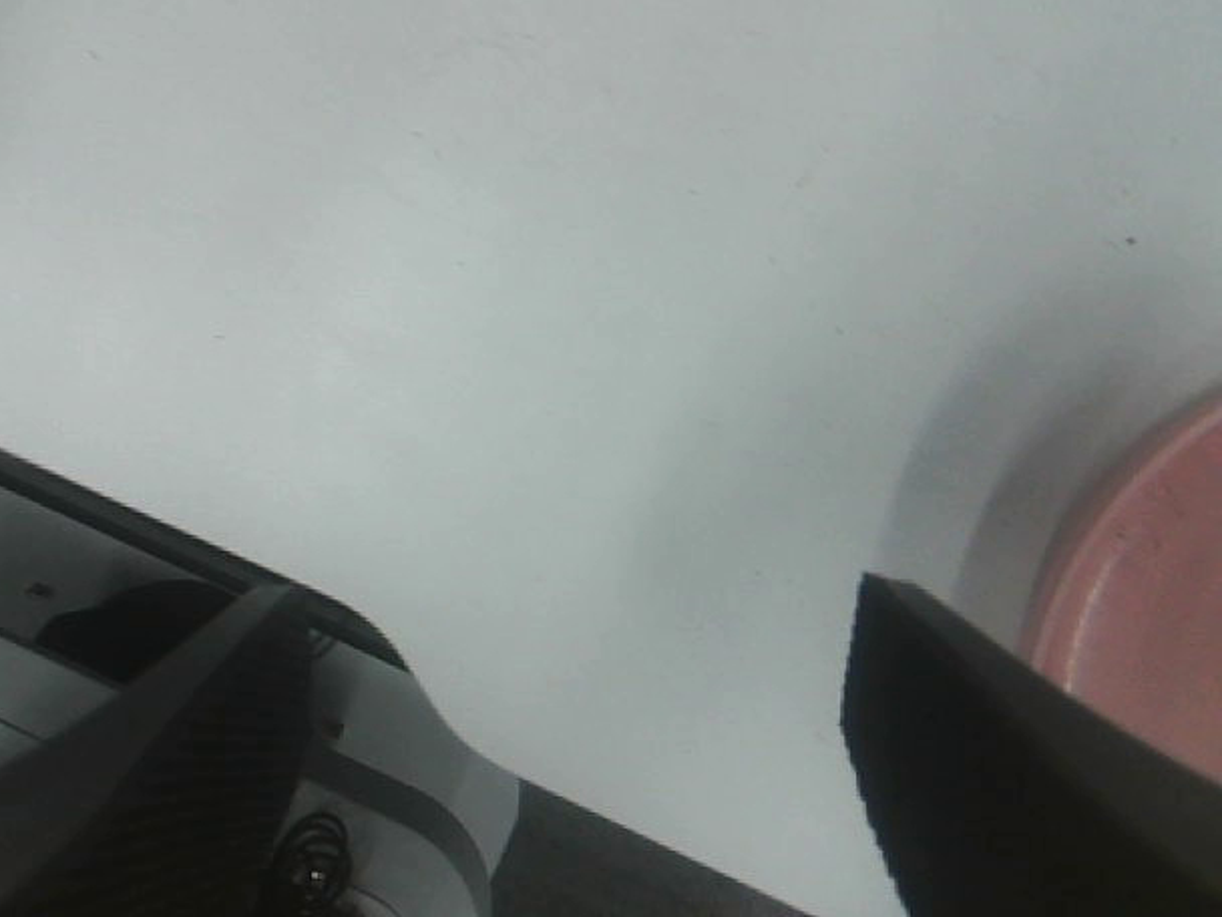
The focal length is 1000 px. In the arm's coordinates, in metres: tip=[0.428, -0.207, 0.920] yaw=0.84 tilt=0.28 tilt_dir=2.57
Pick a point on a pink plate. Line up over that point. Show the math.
Pink plate: pixel (1142, 576)
Going straight down, the gripper lands at: (590, 451)
Error right in the image ≈ 0.149 m
Error up in the image ≈ -0.029 m
Image right, in the arm's axes = (cos(yaw), sin(yaw)) = (cos(0.84), sin(0.84)) = (0.667, 0.745)
Image up, in the arm's axes = (-sin(yaw), cos(yaw)) = (-0.745, 0.667)
Move = error right × image right + error up × image up = 0.149 × (0.667, 0.745) + (-0.029) × (-0.745, 0.667) = (0.121, 0.092) m
New position = tip + move = (0.428, -0.207) + (0.121, 0.092) = (0.549, -0.115) m
Distance to move = √(0.121² + 0.092²) = 0.152 m
Lined up already (within 0.02 m)? 0.152 ≥ 0.02, so no
